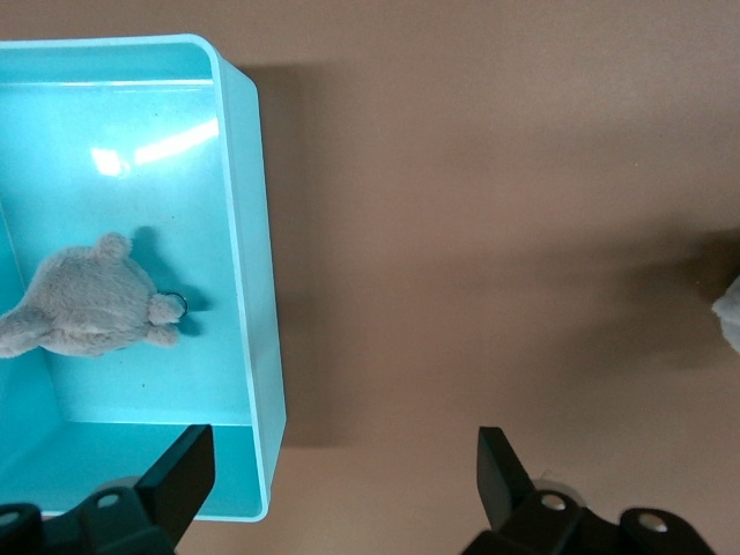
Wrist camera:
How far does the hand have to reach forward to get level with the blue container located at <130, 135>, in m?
Approximately 0.190m
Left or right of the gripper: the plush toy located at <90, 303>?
Left
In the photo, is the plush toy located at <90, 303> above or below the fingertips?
Above
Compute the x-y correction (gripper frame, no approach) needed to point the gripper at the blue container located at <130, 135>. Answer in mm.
Left by 176mm / up by 158mm
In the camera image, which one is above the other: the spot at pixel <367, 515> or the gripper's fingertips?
The gripper's fingertips
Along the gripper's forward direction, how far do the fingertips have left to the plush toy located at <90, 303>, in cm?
Approximately 16.1cm
